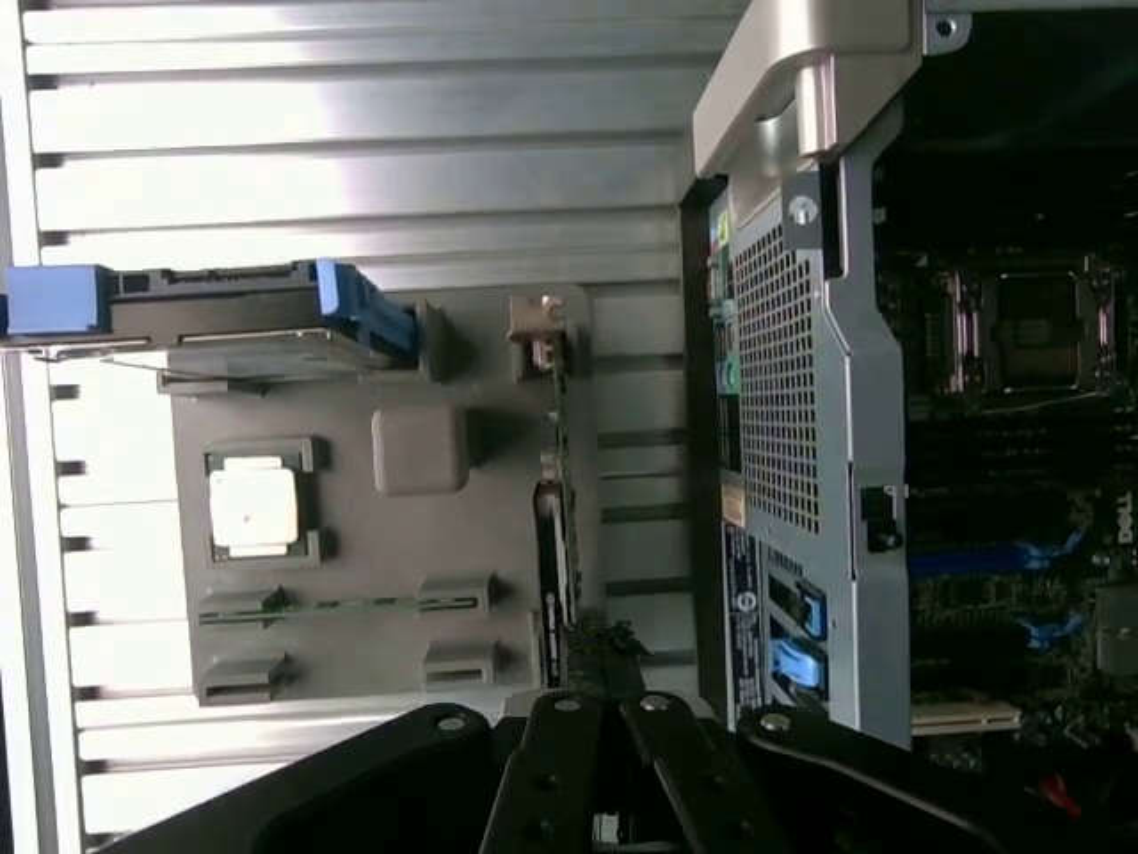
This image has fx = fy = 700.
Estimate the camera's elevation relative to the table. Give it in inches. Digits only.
14.6
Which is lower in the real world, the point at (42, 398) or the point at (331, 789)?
point at (42, 398)
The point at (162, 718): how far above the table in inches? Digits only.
0.0
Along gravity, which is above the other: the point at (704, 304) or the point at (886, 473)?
point at (886, 473)
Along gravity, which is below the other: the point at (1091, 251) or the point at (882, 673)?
point at (1091, 251)
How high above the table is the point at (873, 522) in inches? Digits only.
6.6
